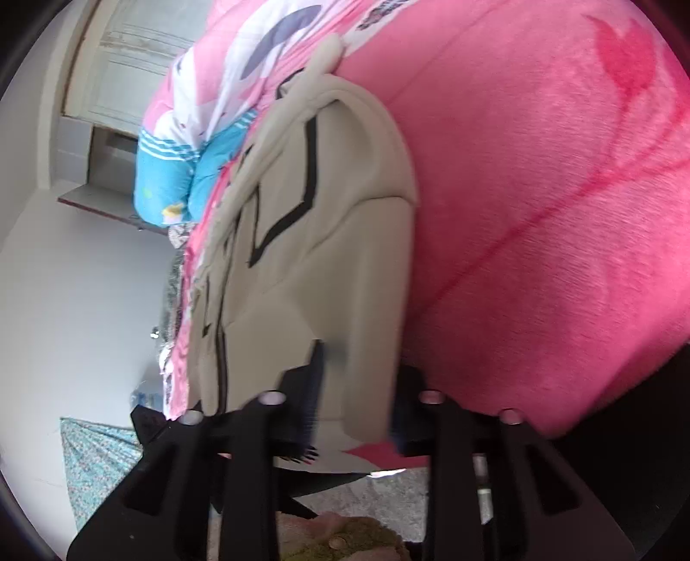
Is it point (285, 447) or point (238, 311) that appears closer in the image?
point (285, 447)

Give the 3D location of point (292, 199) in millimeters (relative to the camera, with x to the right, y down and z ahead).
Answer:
(-49, -70, 209)

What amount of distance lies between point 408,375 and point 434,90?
0.485ft

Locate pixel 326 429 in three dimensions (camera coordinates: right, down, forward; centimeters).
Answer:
(-1.5, 8.8, 14.2)

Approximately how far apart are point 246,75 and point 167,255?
6.748 feet

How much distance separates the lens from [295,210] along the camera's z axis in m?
0.198

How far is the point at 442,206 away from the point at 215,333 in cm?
28.4

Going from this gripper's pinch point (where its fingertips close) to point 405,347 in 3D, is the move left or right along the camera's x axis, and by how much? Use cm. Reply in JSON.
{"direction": "right", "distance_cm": 2.1}

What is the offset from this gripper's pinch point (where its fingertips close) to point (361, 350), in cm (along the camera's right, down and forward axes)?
(0.2, -1.4, -4.2)

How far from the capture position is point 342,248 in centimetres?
11.2

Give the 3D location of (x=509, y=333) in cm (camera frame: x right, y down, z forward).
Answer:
(5.5, 1.7, 7.9)

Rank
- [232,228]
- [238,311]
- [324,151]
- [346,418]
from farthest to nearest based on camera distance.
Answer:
[232,228] → [238,311] → [324,151] → [346,418]

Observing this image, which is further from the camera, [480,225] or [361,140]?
[361,140]

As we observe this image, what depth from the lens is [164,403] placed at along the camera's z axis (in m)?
0.762

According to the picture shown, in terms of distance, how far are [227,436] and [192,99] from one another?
2.411ft

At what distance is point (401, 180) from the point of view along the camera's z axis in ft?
0.334

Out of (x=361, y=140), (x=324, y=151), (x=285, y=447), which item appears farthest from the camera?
(x=324, y=151)

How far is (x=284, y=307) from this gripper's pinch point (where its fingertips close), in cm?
5.3

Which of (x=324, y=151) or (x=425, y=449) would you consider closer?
(x=425, y=449)

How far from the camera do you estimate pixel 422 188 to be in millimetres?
111

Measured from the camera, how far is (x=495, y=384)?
8.2 centimetres

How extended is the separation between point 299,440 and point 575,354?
0.095 meters

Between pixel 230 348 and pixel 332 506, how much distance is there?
3.042ft

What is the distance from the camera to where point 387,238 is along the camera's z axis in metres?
0.095

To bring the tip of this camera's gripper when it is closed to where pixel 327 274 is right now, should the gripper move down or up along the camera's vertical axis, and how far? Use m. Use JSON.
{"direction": "up", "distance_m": 0.040}

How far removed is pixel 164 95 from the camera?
1.501ft

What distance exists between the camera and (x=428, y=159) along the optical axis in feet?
0.366
